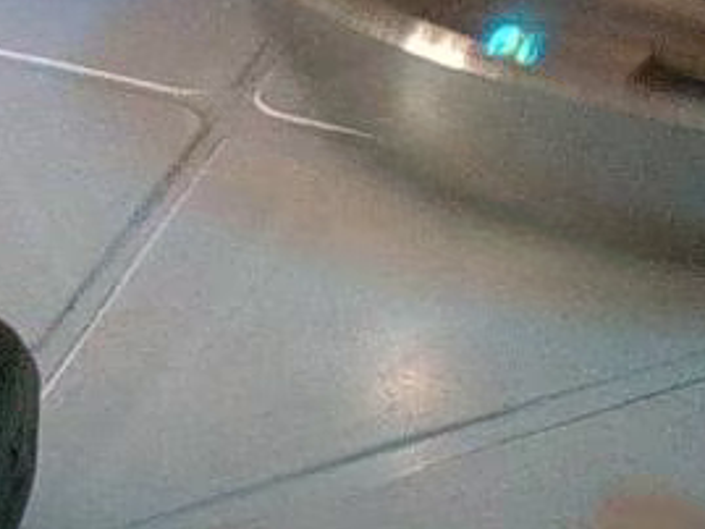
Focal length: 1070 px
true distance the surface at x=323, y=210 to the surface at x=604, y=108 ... 5 centimetres
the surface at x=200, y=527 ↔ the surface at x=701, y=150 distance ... 8 centimetres
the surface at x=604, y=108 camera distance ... 14 centimetres
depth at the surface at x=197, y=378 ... 13 centimetres
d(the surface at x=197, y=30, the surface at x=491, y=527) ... 15 centimetres
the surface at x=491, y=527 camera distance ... 12 centimetres
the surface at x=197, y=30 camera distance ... 23 centimetres
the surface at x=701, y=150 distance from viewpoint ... 14 centimetres
